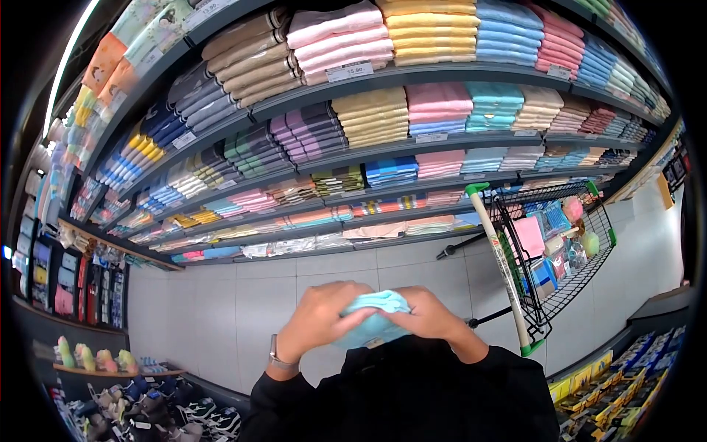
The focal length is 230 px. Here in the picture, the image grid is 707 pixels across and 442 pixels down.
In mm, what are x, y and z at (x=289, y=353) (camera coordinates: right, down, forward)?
(-88, 176, 279)

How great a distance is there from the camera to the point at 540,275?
737 millimetres

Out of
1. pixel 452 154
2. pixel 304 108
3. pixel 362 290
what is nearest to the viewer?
pixel 362 290

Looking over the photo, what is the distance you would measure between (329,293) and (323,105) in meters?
0.486

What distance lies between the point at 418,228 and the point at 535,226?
2.285ft

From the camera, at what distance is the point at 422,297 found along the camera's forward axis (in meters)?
0.294

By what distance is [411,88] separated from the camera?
0.542 m

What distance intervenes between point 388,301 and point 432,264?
51.51 inches

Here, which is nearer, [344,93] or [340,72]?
[340,72]

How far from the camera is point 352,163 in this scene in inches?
31.43

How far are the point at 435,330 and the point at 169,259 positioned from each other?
2.986 m

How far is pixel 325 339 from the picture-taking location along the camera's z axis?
0.907ft

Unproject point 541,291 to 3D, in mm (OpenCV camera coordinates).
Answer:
(850, 275, 719)

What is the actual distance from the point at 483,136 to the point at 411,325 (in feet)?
2.254

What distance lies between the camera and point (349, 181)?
0.876 m

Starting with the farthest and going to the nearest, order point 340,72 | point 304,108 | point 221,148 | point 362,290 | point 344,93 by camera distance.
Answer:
point 221,148 > point 304,108 > point 344,93 > point 340,72 > point 362,290

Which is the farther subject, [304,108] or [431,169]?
[431,169]

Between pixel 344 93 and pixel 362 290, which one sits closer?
pixel 362 290

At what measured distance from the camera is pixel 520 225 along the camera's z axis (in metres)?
0.799

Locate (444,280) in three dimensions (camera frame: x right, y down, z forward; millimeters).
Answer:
(637, 354, 1445)

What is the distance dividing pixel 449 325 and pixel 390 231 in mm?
1070

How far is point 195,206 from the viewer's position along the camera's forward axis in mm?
963

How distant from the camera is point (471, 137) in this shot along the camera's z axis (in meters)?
0.654
